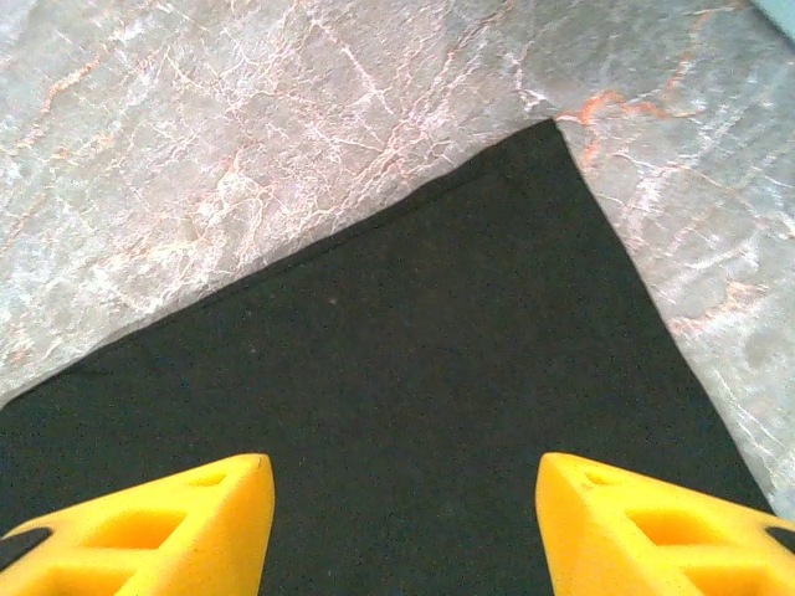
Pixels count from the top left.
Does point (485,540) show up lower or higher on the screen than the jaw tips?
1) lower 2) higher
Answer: 1)
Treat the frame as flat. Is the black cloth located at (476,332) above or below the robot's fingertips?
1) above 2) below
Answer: 1)
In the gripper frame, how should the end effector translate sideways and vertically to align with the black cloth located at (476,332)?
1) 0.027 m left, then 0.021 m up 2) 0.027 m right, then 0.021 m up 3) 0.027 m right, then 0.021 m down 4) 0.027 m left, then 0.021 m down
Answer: 3)
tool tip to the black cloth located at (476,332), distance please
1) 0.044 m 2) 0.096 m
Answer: 2)
